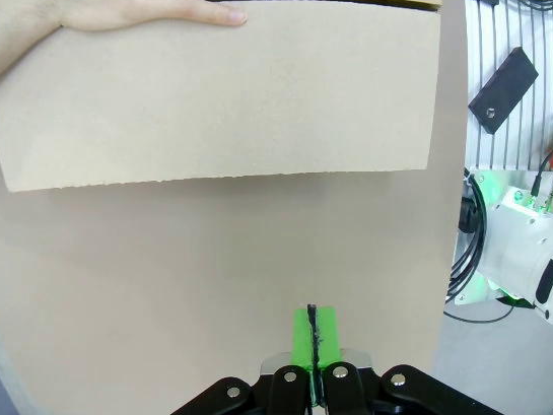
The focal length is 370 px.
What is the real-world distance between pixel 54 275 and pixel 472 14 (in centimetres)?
67.7

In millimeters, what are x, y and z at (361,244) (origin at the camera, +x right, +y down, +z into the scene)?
(91, 39, 384)

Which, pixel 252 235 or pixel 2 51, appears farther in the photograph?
pixel 252 235

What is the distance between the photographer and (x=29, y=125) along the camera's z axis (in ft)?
0.762

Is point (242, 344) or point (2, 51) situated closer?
point (2, 51)

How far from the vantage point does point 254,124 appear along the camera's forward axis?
24.9 cm

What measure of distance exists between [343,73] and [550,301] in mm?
387

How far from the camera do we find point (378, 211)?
37.5cm

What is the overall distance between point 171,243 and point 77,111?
175 millimetres

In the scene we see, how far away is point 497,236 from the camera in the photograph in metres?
0.493

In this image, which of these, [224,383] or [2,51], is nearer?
[224,383]

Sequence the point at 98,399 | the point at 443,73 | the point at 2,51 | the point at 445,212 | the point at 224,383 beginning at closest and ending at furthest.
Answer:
the point at 224,383, the point at 2,51, the point at 443,73, the point at 445,212, the point at 98,399

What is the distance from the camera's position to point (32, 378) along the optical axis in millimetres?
408

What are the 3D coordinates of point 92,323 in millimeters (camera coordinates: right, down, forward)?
(-220, 136, 387)

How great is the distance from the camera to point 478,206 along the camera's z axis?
0.505 m

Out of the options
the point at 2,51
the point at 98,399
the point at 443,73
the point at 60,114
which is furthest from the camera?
the point at 98,399

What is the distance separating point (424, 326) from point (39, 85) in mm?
482

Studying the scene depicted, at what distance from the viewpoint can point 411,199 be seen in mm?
374

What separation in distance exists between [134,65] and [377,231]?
0.286 meters

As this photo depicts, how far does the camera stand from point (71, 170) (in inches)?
9.94

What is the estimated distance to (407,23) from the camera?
0.221m

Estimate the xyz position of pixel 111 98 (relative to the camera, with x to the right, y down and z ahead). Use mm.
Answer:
(-115, -77, 231)

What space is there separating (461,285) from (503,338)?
1.320m
